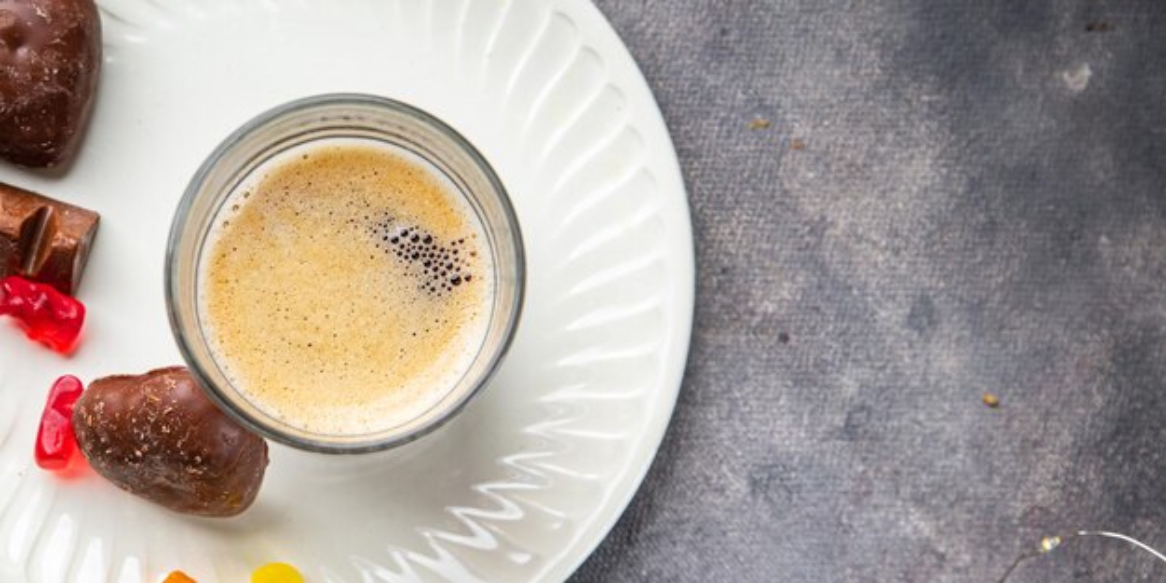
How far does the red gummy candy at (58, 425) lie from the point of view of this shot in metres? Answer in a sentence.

Along the camera's viewing axis, the red gummy candy at (58, 425) is 0.425m out.

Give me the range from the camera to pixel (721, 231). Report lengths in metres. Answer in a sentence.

From where the picture was taken, pixel (721, 231) is about 0.470m away.

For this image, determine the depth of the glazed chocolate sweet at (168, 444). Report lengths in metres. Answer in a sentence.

The glazed chocolate sweet at (168, 444) lies at roughly 0.419m from the camera.

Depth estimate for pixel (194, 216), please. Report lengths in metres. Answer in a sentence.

Pixel (194, 216) is at a depth of 0.417m.

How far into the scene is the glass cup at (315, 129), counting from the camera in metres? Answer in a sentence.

In camera coordinates, the glass cup at (315, 129) has a depth of 0.428m.

